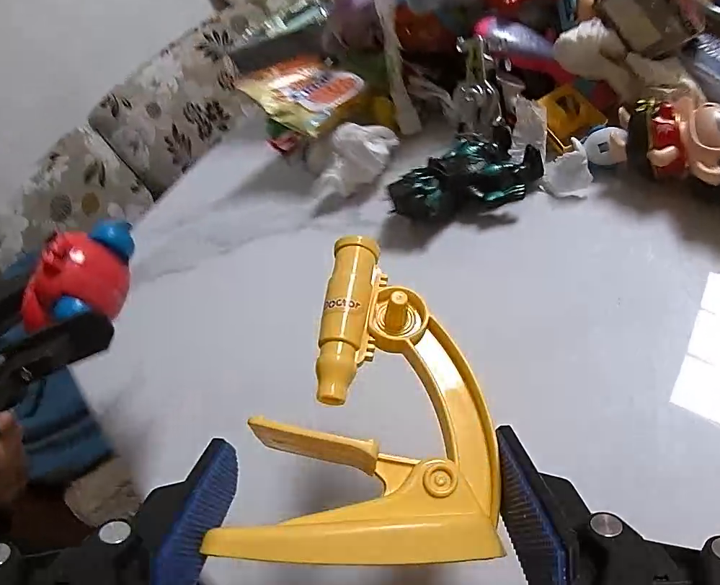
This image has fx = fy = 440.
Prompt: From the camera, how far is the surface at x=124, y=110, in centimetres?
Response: Estimated at 122.0 centimetres.

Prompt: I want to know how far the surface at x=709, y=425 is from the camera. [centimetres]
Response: Looks like 13.2 centimetres.

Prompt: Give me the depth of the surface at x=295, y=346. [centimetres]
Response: Close to 25.3 centimetres.

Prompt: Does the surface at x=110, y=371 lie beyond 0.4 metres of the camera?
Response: Nope

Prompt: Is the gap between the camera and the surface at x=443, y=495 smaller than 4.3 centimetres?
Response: Nope

